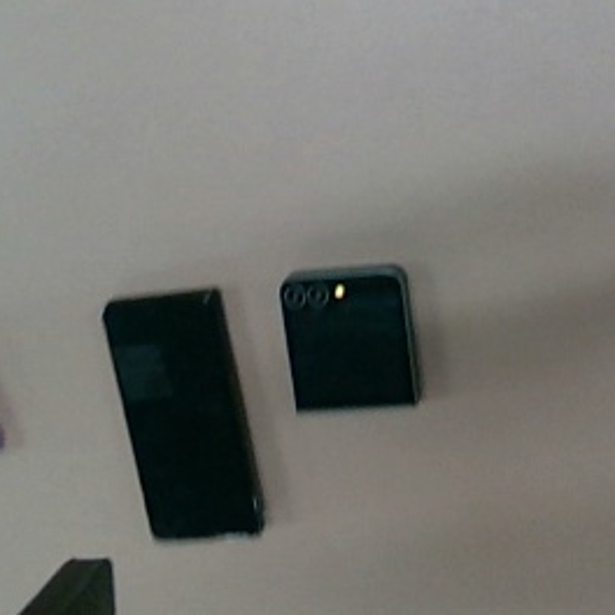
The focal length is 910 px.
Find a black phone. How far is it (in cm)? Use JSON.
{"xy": [166, 338], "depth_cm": 52.8}
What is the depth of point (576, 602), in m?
0.559
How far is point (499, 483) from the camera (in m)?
0.543
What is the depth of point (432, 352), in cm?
52.6
